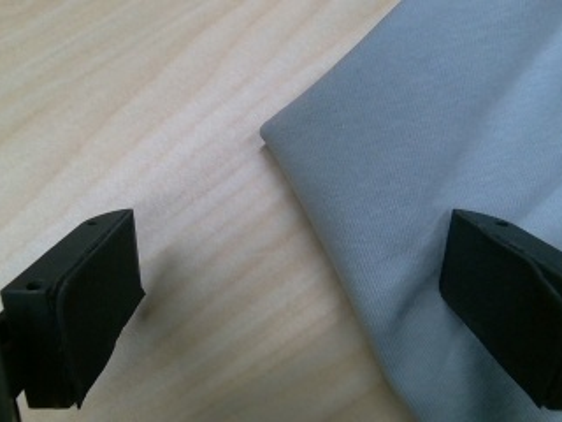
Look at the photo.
depth from camera for the point at (127, 76)
Report lengths in centimeters. Digits only.
=> 12.5
What's the range from the camera to the point at (511, 350)? Report lengths in centimeters. Digits only.
=> 7.5
What is the depth value of the point at (171, 181)? Report lengths in centimeters. Digits only.
=> 11.4
Straight-line distance, the point at (127, 76) to the point at (427, 326)? Report lengths in centimeters. Digits only.
=> 11.8
I need to know which of the point at (129, 141) and the point at (427, 326) is farther from the camera.
=> point at (129, 141)
Is the gap between the camera and the point at (199, 118) smaller than 24 centimeters?
=> Yep
What is the true 3D distance from the point at (199, 118) to the point at (510, 218)? Report lengths in centimeters. Digits only.
=> 9.3
Work out how far the point at (510, 218) is from the camera's viewpoint. Report lengths in centimeters. Digits only.
=> 10.2
